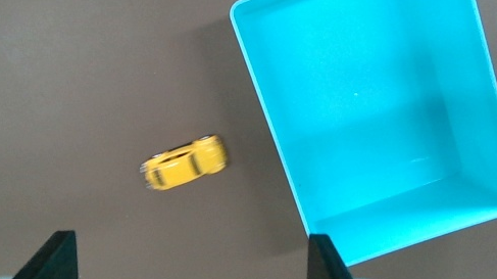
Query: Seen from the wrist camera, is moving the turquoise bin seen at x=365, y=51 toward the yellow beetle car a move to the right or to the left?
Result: Left.
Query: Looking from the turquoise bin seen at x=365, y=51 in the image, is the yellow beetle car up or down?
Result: Down.
